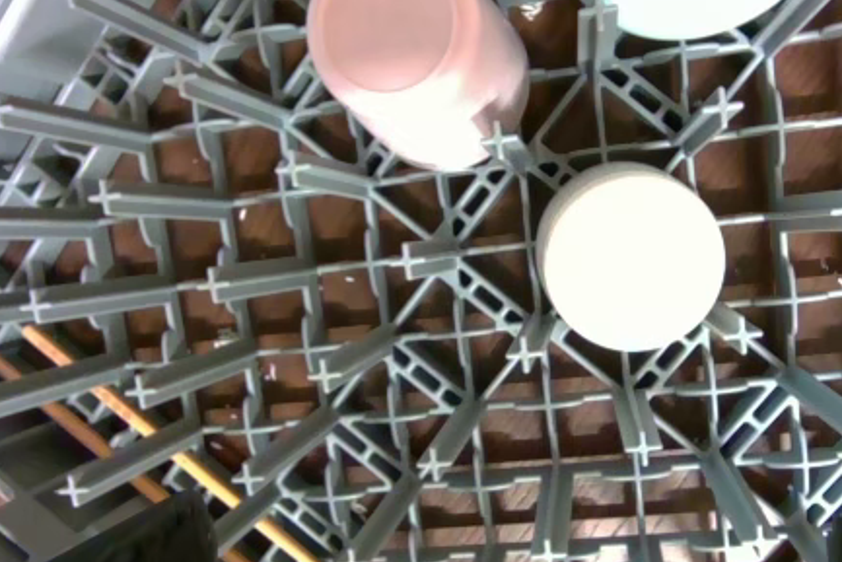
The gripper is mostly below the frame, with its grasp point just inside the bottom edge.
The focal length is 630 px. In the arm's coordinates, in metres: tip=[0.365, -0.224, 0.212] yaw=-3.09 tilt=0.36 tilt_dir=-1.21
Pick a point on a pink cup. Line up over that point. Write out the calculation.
Pink cup: at (413, 41)
Spot straight below the gripper: (564, 348)
Offset right in the image ~ -0.044 m
Offset up in the image ~ 0.108 m
Image right, in the arm's axes = (cos(yaw), sin(yaw)) = (cos(-3.09), sin(-3.09)) = (-0.999, -0.052)
Image up, in the arm's axes = (-sin(yaw), cos(yaw)) = (0.052, -0.999)
Move = offset right * image right + offset up * image up = -0.044 * (-0.999, -0.052) + 0.108 * (0.052, -0.999) = (0.050, -0.106) m
Target = tip + move = (0.365, -0.224) + (0.050, -0.106) = (0.415, -0.330) m
Length of the move = sqrt(0.050**2 + (-0.106)**2) = 0.117 m
Lined up before moving (within 0.02 m)? 0.117 >= 0.02, so no
